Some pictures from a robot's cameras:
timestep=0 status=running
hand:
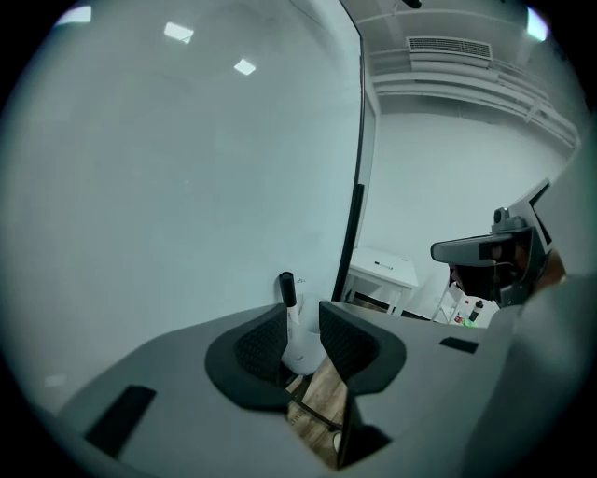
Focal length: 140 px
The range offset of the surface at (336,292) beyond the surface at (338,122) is 0.149 m.
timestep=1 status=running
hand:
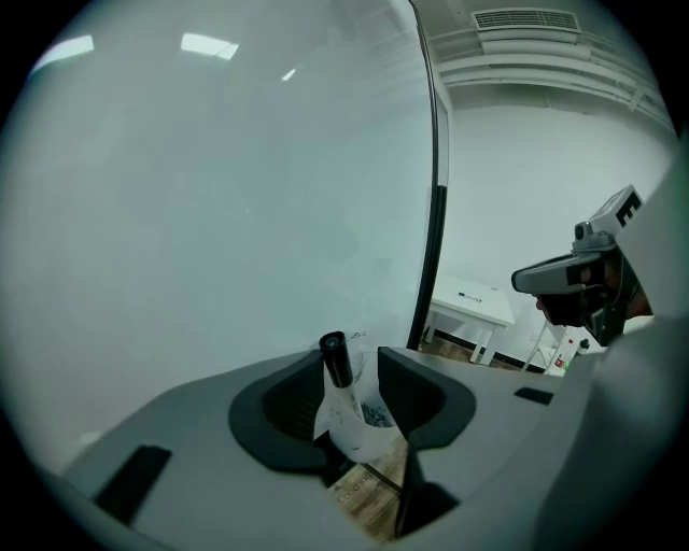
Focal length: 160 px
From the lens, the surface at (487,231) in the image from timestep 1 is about 1.208 m away.
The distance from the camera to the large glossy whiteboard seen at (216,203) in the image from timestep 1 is 0.052 m.
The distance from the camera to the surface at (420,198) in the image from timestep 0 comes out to 1.304 m.
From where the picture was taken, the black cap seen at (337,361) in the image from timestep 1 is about 0.095 m away.
